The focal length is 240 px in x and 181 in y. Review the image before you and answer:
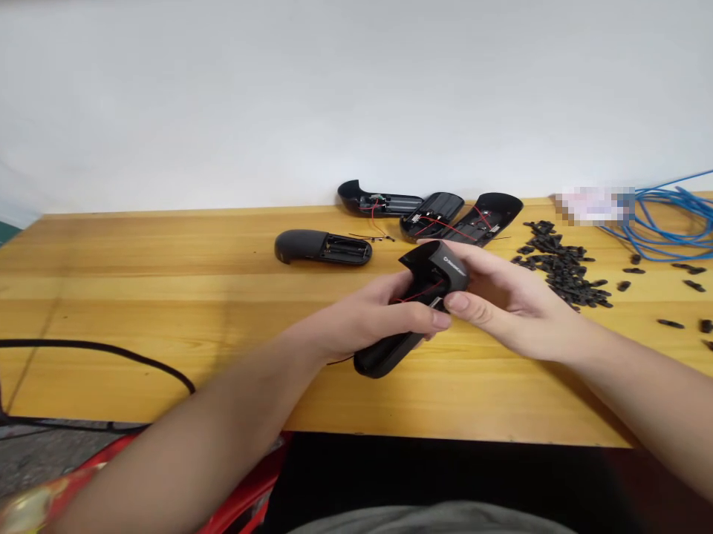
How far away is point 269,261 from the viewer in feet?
1.19

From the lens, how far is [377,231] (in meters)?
0.37

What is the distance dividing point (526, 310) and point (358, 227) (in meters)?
0.28

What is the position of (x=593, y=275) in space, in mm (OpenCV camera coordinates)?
(291, 13, 269)

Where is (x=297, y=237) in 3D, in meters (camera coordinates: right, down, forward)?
(-0.077, -0.051, 0.321)

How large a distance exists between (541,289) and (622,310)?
0.20 meters

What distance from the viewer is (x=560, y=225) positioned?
0.32 meters

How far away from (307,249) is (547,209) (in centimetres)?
37.6

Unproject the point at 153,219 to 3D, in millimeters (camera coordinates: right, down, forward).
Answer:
(-351, -110, 445)

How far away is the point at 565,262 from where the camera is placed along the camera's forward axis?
0.930ft

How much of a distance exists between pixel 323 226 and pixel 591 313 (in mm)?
378

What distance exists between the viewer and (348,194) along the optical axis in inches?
14.23

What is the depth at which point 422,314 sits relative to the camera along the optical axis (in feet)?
0.45

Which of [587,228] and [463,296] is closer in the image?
[463,296]

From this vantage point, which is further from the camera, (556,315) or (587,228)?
(587,228)

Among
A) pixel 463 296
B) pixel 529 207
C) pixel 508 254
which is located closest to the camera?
pixel 463 296

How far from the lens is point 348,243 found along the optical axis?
1.122 ft

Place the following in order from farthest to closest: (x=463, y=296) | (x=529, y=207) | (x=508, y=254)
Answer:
(x=529, y=207), (x=508, y=254), (x=463, y=296)

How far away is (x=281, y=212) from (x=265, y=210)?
32mm

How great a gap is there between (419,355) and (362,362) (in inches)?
4.17

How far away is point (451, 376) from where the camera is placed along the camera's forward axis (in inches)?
8.97

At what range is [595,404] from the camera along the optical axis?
0.19m
